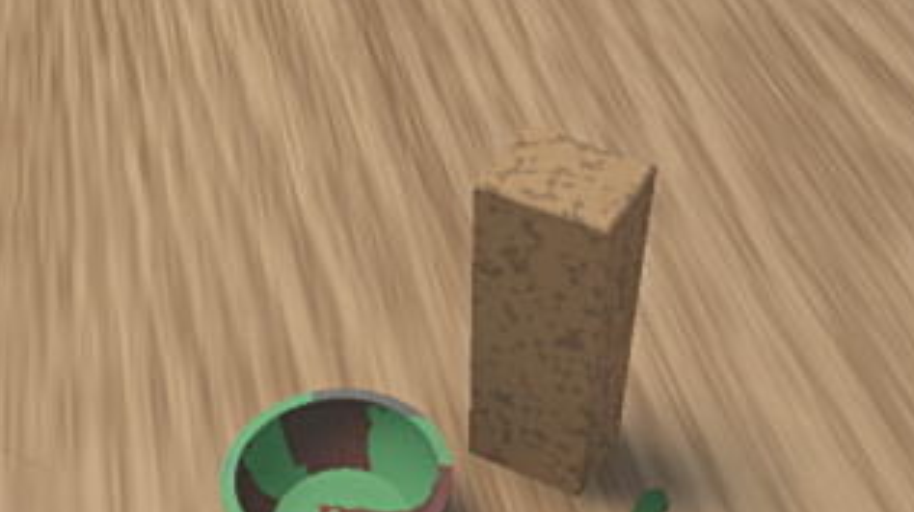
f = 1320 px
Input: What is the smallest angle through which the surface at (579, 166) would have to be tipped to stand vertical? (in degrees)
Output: 90
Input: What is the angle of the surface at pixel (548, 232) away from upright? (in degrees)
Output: 0
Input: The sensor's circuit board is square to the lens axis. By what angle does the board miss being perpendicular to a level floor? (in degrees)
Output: 41
